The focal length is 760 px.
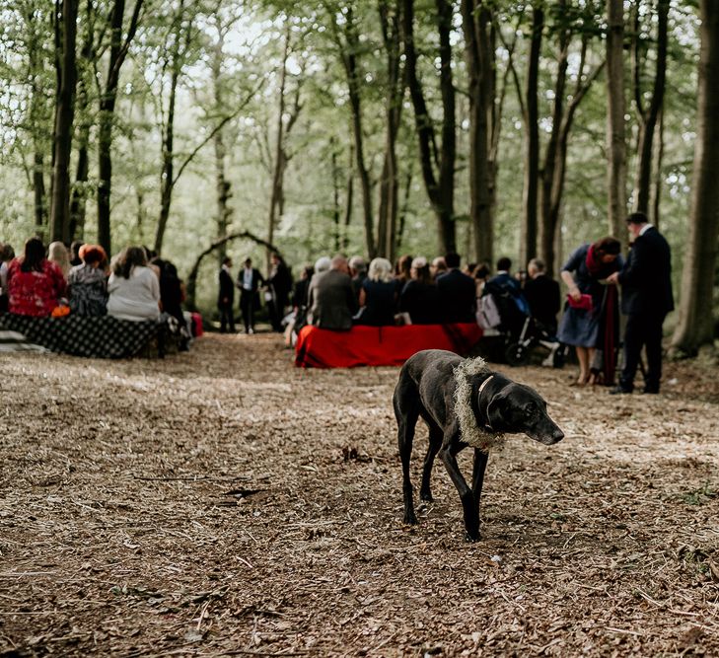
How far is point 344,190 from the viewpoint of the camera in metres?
36.2

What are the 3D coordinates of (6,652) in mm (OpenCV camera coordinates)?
(-1376, 1261, 2957)

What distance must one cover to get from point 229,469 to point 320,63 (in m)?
25.0

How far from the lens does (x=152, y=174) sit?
910 inches

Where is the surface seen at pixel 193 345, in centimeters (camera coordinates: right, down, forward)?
(-352, 36, 1612)

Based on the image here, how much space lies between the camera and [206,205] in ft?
129

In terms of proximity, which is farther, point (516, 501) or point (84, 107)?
point (84, 107)

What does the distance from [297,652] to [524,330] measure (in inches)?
420

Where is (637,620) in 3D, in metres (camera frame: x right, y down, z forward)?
(1.22, 1.27, 3.32)

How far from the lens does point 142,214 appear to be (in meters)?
33.3

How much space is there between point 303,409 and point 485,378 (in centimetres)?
485

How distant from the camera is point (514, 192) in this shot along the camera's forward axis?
29.1m

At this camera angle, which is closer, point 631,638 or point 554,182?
point 631,638

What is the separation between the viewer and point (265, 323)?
2752 cm

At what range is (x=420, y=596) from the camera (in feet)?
11.8

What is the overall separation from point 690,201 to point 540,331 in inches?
129

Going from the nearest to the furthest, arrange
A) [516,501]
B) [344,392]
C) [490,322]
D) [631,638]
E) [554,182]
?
[631,638]
[516,501]
[344,392]
[490,322]
[554,182]

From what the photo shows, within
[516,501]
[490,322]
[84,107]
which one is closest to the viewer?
[516,501]

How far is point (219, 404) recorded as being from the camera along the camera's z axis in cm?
869

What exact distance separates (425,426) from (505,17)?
817 centimetres

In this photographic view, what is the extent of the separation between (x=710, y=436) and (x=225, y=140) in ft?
94.9

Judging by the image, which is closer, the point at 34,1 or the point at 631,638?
the point at 631,638

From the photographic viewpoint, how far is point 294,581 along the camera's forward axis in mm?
3766
